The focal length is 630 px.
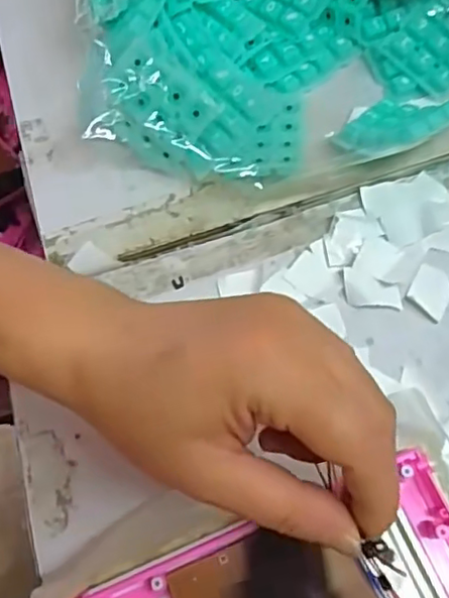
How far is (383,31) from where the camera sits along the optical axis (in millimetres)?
370

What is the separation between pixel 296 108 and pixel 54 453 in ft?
0.76

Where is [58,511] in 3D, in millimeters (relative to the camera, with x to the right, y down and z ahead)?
(-80, 101, 305)

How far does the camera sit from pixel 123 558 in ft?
0.86

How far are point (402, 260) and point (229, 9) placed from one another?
18.1 centimetres

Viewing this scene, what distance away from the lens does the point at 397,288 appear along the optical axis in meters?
0.33

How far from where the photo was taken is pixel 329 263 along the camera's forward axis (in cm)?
34.0

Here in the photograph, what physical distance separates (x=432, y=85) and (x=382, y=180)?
0.06m

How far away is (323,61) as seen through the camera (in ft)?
1.22

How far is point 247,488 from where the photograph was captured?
0.21m

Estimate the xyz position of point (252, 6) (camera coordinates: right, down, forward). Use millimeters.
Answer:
(17, -178, 369)

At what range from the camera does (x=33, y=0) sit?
426 millimetres

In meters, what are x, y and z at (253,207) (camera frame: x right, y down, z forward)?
(0.016, -0.052, 0.344)

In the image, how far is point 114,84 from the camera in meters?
0.32

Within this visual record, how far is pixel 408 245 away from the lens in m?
0.34

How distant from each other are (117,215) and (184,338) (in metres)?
0.16

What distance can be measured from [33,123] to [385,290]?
9.26 inches

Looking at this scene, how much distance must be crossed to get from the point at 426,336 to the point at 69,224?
0.20 metres
